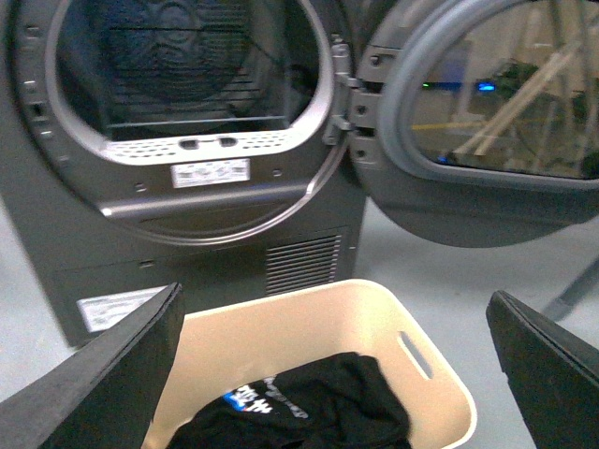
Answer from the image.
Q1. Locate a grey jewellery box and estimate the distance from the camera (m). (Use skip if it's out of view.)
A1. skip

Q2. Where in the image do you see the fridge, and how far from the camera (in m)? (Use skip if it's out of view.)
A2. skip

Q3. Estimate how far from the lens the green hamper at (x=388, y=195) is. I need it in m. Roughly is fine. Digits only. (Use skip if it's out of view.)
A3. skip

